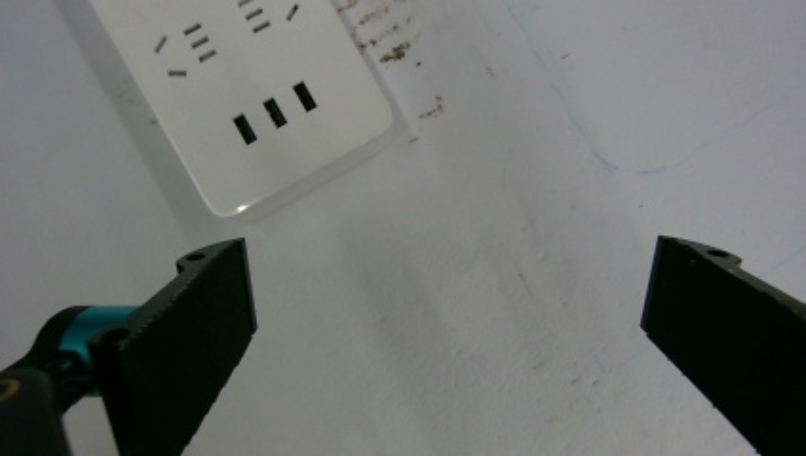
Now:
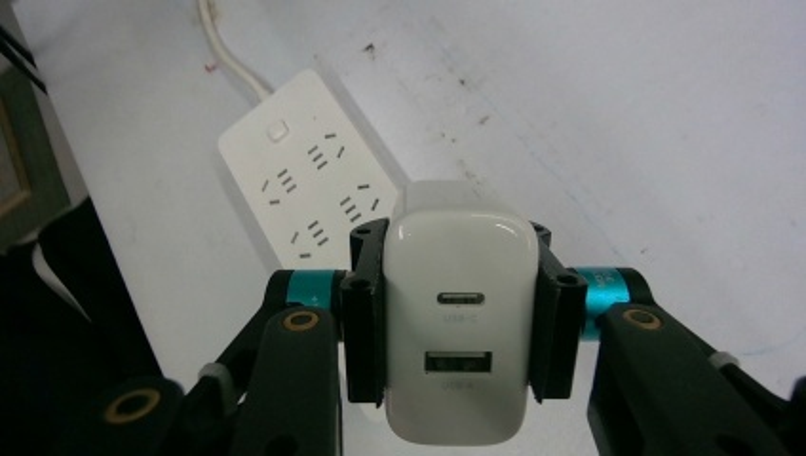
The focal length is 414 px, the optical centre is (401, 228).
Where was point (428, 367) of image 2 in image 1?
moved
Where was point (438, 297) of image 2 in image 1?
moved
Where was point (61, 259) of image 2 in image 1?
out of view
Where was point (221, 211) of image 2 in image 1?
out of view
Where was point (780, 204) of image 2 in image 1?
[698, 23]
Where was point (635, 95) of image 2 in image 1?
out of view
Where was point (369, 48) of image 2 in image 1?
out of view
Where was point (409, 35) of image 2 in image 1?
out of view
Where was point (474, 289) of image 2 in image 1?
moved
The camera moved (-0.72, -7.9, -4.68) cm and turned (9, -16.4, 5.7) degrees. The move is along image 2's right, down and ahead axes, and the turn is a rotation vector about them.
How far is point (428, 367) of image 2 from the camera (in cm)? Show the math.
In image 1: it moved, so can't triangulate
Depth by eye ≈ 8.7 cm
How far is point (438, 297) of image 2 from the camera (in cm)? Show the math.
In image 1: it moved, so can't triangulate
Depth by eye ≈ 8.4 cm
